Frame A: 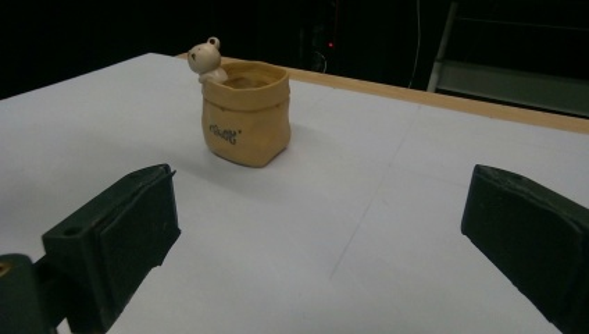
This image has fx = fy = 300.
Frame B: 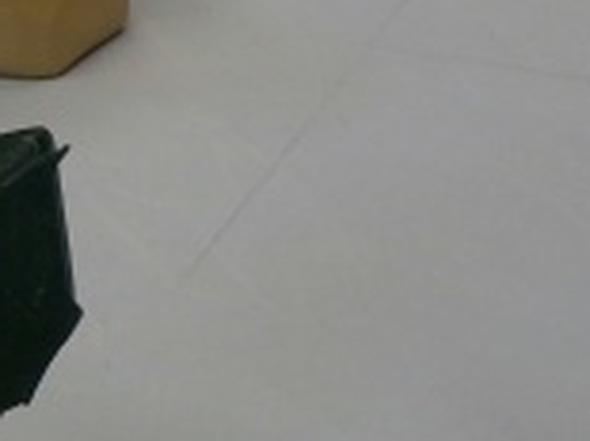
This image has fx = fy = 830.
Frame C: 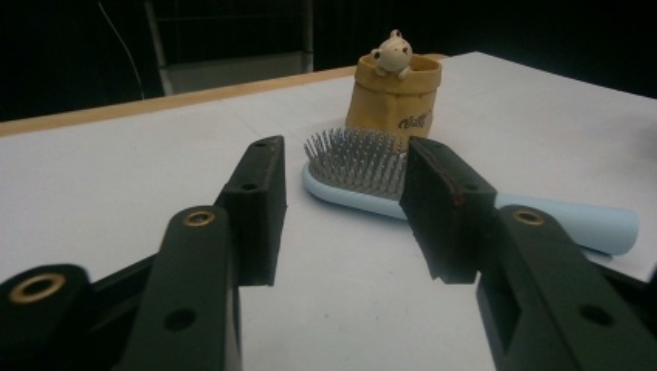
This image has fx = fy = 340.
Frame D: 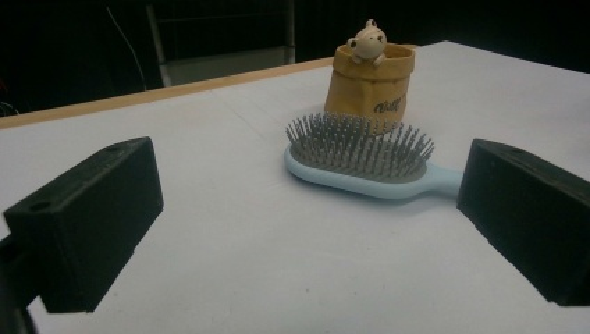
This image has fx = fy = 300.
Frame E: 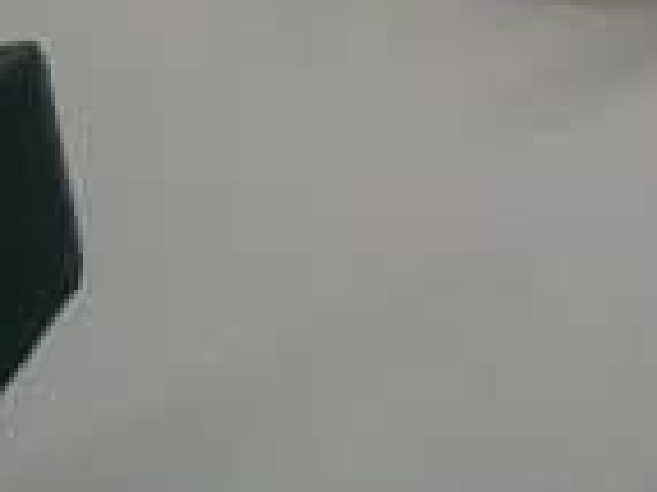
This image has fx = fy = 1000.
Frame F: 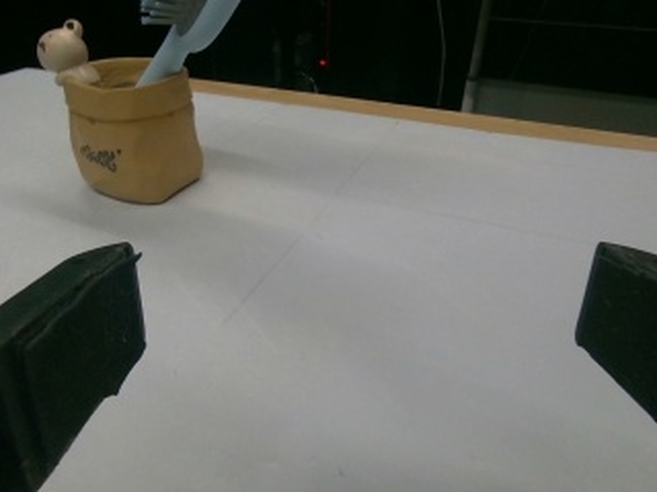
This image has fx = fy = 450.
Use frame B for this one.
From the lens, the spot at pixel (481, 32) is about 0.31 meters away.
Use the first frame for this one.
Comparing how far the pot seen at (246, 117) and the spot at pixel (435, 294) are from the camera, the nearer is the spot at pixel (435, 294).
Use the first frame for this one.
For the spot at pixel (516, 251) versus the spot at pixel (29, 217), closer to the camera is the spot at pixel (516, 251).
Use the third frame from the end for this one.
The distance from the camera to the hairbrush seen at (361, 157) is 0.23 meters.
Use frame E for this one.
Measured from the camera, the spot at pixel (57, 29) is 0.27 meters away.
